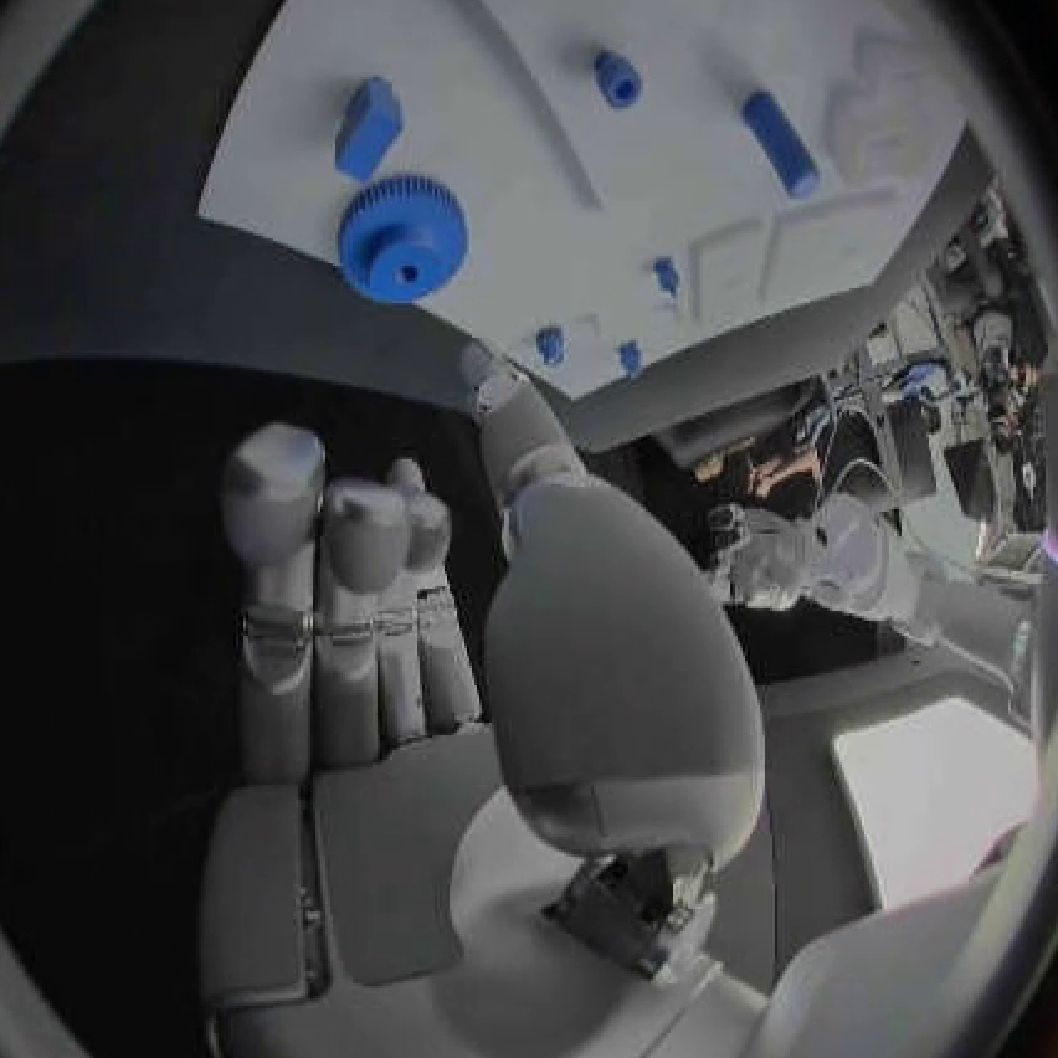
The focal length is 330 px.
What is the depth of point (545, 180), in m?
0.12
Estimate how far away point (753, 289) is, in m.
0.20
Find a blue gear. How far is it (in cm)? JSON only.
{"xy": [403, 239], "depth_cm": 11.6}
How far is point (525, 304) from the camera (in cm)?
21.1
